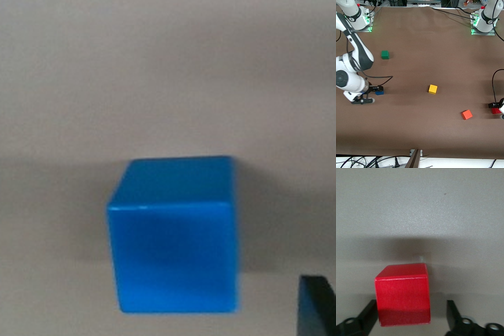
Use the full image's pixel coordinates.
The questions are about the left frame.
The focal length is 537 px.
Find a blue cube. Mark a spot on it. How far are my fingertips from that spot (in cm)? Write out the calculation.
Where the fingertips would meet: pixel (146, 288), depth ≈ 16.4 cm
Blue cube: pixel (173, 232), depth ≈ 20.9 cm
Ahead = object depth − fingertip depth = 20.9 − 16.4 = 4.5 cm
Right of the fingertips ≈ 0.8 cm
Down from the fingertips ≈ -0.5 cm
Straight-line distance = √(ahead² + right² + down²) = √(4.5² + 0.8² + (-0.5)²) = 4.6 cm
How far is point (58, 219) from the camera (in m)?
0.267
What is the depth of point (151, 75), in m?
0.243
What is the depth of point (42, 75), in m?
0.248
